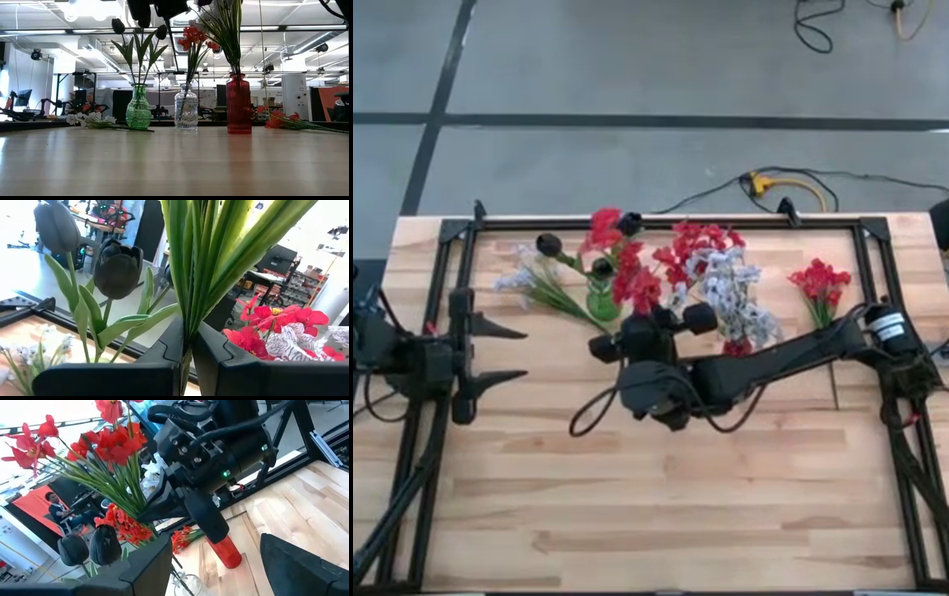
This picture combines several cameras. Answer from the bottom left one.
(1) remaining TCP advance to the red-blossomed spray seen at [111, 443]?
Solution: 13.9 cm more.
(2) how much sideways and how much vertical for the gripper to target the red-blossomed spray seen at [111, 443]
Solution: 11.0 cm to the left and 4.5 cm up in the end effector's frame.
